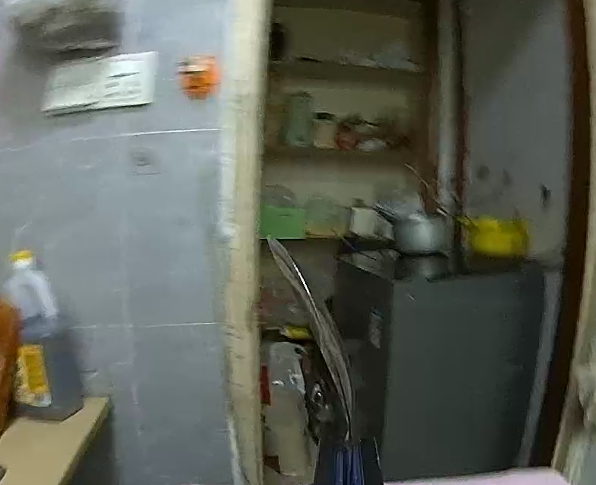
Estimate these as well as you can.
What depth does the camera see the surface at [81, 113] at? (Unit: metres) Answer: 0.662 metres
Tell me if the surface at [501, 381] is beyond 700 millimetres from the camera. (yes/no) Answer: Yes
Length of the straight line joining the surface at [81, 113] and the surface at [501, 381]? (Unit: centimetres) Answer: 121.6 centimetres
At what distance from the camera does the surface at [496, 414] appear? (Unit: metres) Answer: 1.208 metres
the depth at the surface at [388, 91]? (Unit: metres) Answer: 2.073 metres
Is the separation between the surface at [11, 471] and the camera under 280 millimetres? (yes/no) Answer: No
